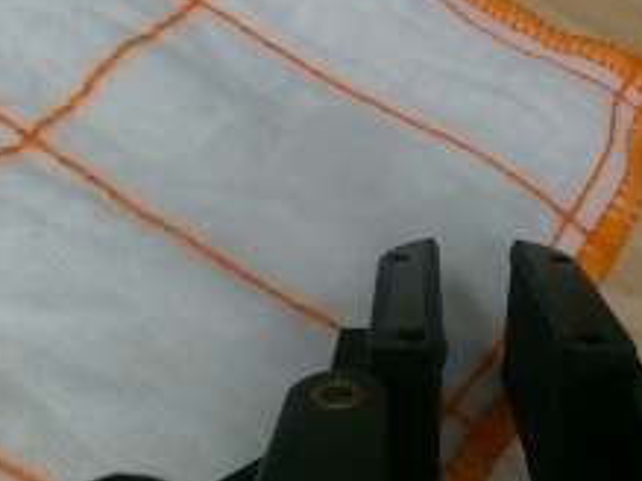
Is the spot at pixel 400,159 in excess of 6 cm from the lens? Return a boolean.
True
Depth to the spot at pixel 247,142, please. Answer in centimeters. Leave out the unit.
12.6
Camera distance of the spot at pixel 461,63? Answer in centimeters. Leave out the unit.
13.9
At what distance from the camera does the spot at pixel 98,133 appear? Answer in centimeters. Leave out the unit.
12.5
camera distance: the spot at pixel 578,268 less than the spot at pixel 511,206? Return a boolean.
True
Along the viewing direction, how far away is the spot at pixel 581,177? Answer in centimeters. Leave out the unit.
12.9
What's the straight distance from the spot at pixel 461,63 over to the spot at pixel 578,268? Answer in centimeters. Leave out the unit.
7.0
